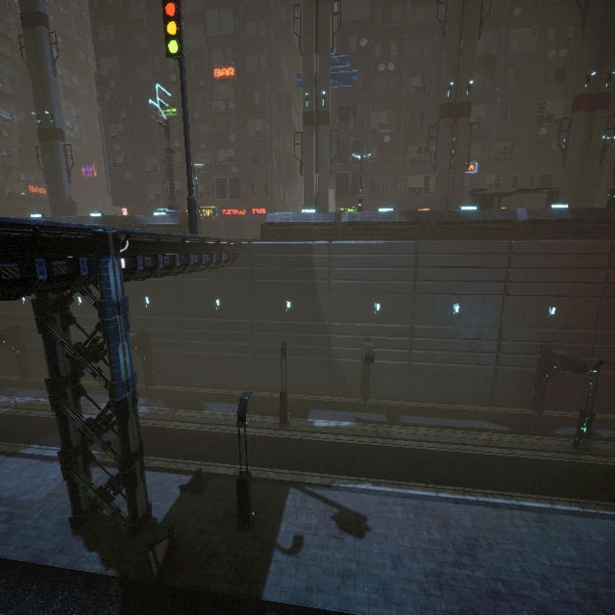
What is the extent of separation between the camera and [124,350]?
11.5 meters

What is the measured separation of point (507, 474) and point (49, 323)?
71.5 ft

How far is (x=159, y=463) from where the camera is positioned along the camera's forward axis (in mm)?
16688

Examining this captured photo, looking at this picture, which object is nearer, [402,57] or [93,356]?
[93,356]

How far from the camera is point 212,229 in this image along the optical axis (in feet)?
114

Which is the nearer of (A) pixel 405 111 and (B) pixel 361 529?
(B) pixel 361 529

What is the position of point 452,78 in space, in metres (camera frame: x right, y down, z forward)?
(10.73, -17.00, 22.81)

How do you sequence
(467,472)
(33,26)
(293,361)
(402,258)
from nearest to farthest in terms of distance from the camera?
(467,472) → (402,258) → (293,361) → (33,26)

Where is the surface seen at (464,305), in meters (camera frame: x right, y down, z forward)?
(11.10, -0.17, 21.73)

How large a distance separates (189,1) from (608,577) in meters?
50.1

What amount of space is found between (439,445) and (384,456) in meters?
3.64

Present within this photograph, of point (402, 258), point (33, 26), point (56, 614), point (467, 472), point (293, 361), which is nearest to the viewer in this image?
point (56, 614)

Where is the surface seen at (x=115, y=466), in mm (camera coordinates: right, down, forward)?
(-10267, 8517, 16469)

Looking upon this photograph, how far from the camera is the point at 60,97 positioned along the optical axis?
2315 inches

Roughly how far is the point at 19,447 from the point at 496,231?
107 feet

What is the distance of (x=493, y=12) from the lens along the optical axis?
27.4m

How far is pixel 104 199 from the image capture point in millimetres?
67750

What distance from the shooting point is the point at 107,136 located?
108ft

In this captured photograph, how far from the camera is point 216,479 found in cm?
1557

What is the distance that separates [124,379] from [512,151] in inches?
1421

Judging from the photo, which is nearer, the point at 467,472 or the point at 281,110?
the point at 467,472

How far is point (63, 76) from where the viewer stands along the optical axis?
60.2 meters

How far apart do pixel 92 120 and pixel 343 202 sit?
65637 millimetres
